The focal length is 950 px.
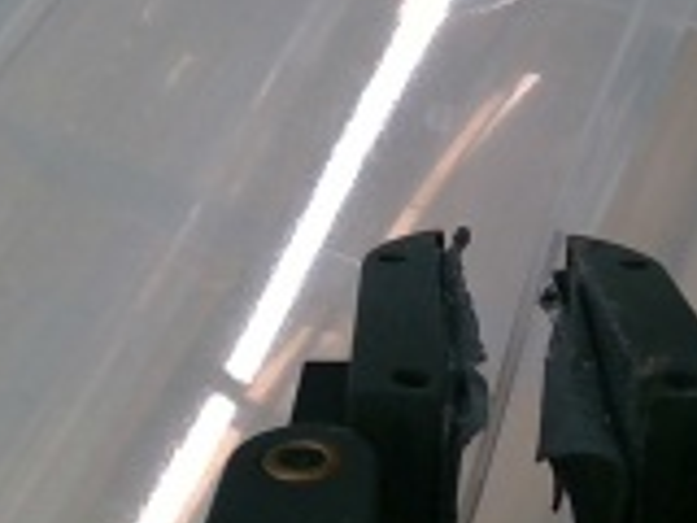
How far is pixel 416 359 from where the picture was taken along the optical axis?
0.277 feet

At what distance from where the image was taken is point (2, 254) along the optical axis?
34.3cm

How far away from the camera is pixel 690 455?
0.075 metres

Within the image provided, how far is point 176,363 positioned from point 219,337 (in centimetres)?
1.6

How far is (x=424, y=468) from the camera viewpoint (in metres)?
0.079

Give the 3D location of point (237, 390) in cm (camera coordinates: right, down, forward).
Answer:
(-3.4, 4.1, 30.3)

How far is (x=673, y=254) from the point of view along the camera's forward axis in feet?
0.975

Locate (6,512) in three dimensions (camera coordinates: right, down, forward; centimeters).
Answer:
(-10.7, 7.9, 30.7)

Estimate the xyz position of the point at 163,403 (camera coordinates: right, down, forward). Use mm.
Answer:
(-58, 45, 308)

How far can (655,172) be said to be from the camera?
0.314 m

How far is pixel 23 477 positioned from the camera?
1.018 ft

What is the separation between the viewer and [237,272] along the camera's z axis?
1.047 feet

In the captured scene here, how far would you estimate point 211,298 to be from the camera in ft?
1.042
